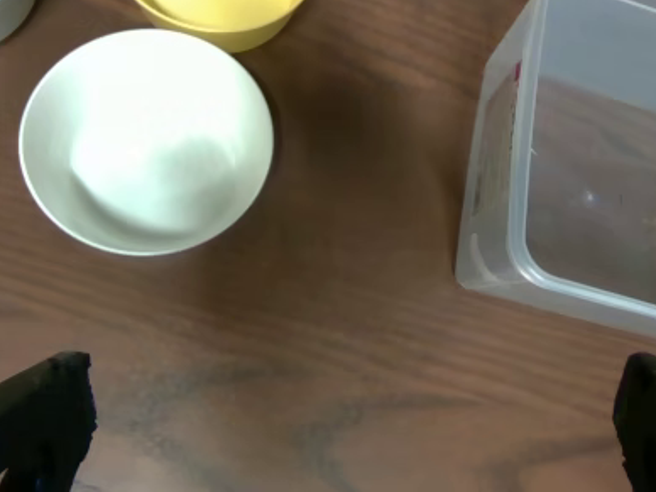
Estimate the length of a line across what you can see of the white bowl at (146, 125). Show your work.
Physical size: about 12.0 cm
Opposite edges: (19, 142), (271, 142)
Size in pixels = 271 - 19 = 252 px
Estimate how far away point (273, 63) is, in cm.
34.7
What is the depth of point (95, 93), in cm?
29.4
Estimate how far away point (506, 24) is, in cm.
39.6
